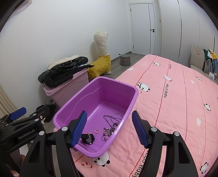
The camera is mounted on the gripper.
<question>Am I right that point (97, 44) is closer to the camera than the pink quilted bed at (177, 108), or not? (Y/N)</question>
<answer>N.</answer>
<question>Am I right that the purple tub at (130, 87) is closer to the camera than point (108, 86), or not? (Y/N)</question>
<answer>Y.</answer>
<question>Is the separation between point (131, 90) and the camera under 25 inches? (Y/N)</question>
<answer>Y.</answer>
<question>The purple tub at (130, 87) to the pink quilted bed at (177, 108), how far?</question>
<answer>Somewhere around 41.9 centimetres.</answer>
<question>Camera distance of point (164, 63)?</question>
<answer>Maybe 98.6 centimetres.</answer>
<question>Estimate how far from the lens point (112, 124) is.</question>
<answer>Around 44.9 centimetres.</answer>
